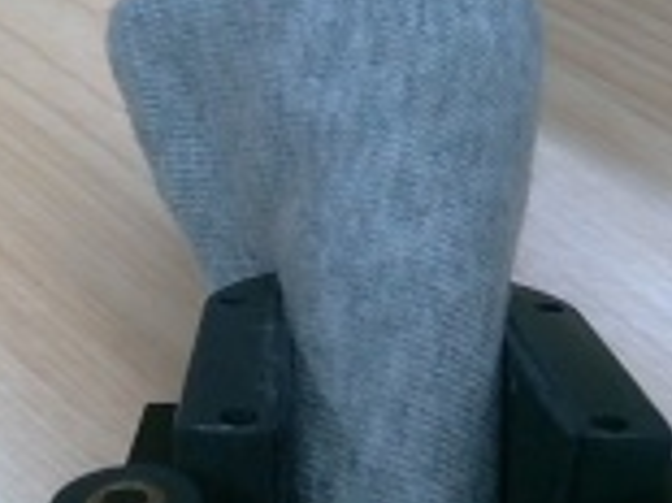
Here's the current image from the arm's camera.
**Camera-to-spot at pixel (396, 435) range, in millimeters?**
84 mm.

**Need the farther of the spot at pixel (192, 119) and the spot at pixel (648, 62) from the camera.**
The spot at pixel (648, 62).

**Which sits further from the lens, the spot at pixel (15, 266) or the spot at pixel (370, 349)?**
The spot at pixel (15, 266).

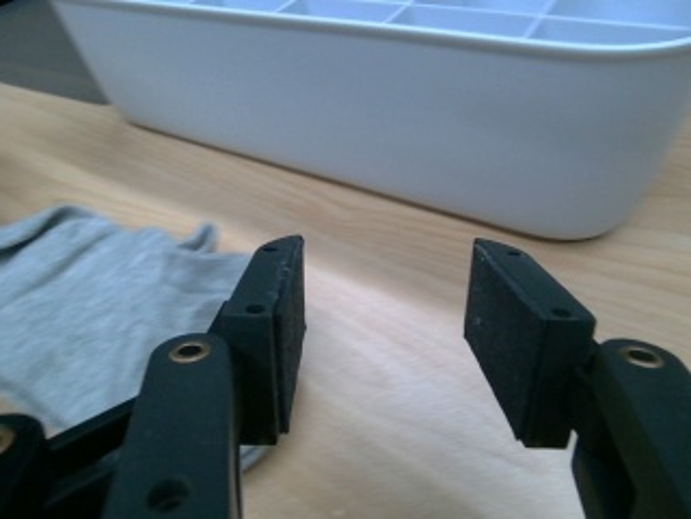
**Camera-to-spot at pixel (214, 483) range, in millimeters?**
48 mm.

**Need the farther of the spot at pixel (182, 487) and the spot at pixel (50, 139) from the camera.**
The spot at pixel (50, 139).

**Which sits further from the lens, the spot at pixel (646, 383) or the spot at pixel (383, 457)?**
The spot at pixel (383, 457).

